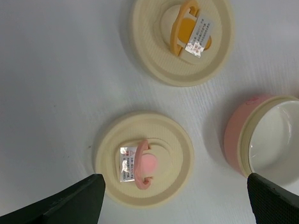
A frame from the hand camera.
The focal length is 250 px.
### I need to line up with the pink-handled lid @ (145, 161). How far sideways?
left: 0.032 m

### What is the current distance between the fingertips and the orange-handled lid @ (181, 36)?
0.172 m

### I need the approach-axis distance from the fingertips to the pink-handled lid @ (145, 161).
0.087 m

